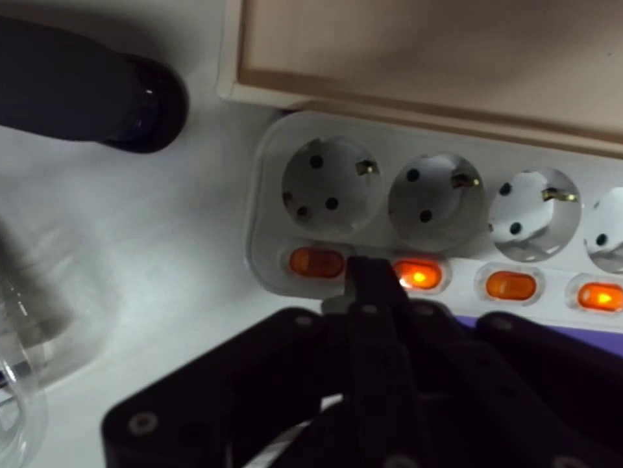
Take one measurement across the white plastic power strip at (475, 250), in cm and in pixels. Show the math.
Physical size ≈ 7.3 cm
Opposite edges: (468, 315), (489, 139)
Apparent size = √((489 - 468)² + (315 - 139)²) = 177 px
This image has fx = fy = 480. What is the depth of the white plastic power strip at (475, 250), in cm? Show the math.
Distance = focal length · physical size / apparent size = 480 · 7.3 / 177 = 19.8 cm
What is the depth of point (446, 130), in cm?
18.8
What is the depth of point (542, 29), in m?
0.213
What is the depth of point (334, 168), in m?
0.199
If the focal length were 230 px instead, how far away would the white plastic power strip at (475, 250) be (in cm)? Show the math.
Distance = focal length · physical size / apparent size = 230 · 7.3 / 177 = 9.5 cm
